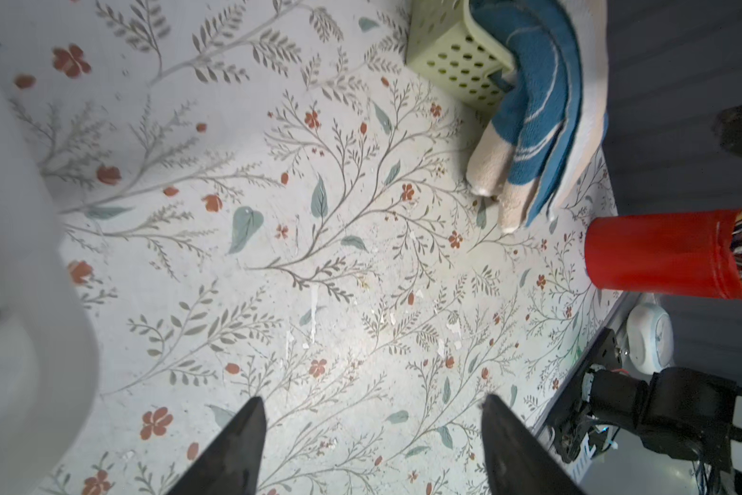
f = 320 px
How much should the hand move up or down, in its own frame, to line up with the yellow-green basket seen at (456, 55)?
up: 9.0 cm
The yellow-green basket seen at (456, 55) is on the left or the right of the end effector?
right
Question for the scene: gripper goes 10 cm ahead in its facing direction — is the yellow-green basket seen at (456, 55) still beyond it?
yep
